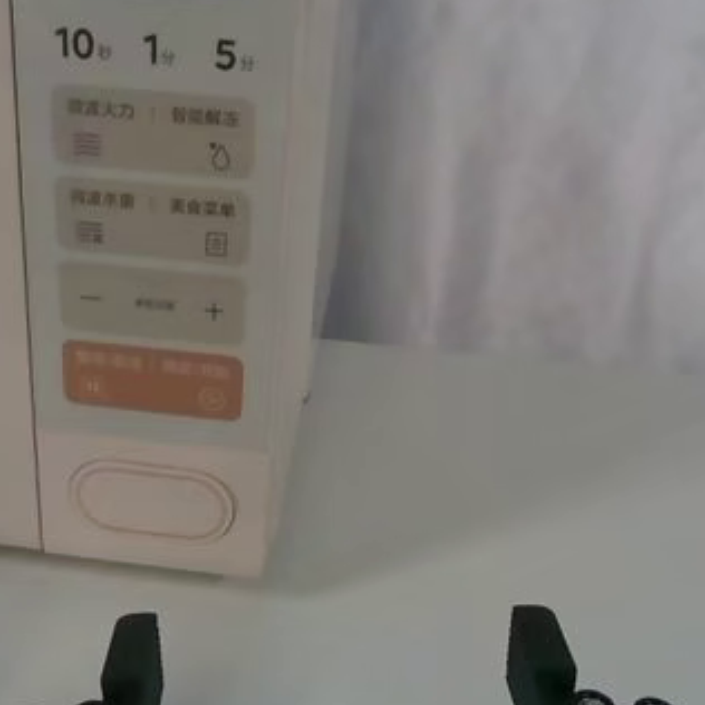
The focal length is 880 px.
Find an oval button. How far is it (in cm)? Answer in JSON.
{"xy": [123, 496], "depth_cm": 30.0}
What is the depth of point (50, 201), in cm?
26.0
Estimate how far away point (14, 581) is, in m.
0.319
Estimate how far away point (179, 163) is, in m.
0.252
